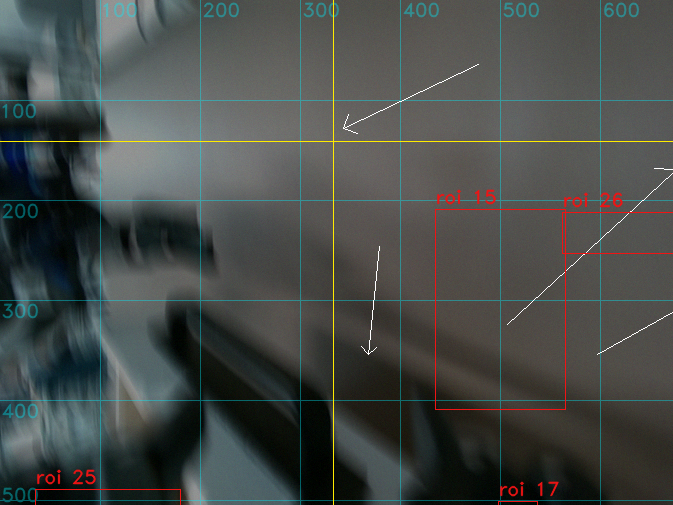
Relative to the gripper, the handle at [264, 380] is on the left.
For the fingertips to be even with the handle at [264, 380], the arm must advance 12 millimeters.
